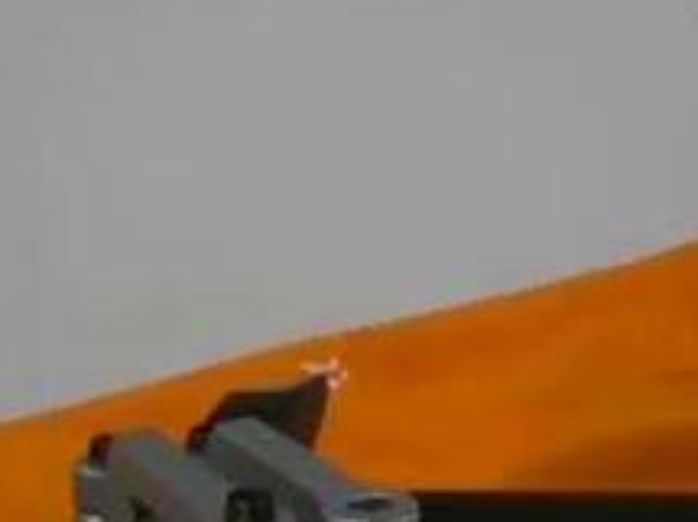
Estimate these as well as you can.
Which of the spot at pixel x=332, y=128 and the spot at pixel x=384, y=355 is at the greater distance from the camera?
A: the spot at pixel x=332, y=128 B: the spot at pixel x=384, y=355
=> A: the spot at pixel x=332, y=128
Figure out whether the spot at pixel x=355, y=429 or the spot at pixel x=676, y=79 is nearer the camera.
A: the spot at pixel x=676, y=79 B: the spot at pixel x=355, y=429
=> B: the spot at pixel x=355, y=429
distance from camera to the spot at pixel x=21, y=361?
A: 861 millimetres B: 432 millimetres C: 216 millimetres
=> B: 432 millimetres
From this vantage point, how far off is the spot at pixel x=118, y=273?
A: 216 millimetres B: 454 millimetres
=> B: 454 millimetres
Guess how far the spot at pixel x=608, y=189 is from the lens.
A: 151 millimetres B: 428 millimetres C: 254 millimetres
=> B: 428 millimetres
